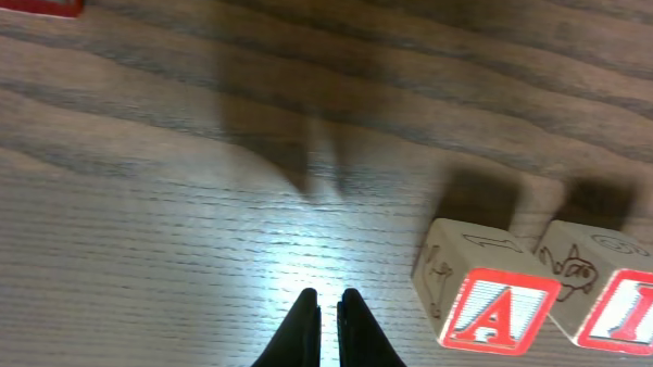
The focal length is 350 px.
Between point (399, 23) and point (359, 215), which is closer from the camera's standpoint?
point (399, 23)

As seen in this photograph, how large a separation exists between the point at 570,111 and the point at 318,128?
0.081m

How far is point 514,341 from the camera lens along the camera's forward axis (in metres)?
0.107

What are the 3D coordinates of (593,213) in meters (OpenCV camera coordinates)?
(0.097, 0.011, 0.127)

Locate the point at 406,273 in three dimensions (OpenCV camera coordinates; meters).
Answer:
(0.030, 0.033, 0.131)

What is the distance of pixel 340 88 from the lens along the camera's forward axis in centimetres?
10.5

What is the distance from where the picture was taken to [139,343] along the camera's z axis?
0.136 meters

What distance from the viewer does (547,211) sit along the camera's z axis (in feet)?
0.411

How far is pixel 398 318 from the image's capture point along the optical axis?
13.9 cm

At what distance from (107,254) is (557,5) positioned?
0.162 metres

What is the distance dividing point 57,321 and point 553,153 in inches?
7.35

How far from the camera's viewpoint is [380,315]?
0.453 ft

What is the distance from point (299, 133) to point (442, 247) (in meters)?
0.058

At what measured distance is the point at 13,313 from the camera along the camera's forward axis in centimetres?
12.7

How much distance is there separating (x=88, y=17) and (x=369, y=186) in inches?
3.69

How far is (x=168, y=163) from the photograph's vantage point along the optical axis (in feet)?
0.361

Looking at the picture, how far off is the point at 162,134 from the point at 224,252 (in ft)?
0.147

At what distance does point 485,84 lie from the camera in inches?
4.23

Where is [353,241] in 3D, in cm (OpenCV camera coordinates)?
(1.0, 2.1, 12.5)

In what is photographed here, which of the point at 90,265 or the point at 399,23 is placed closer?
the point at 399,23
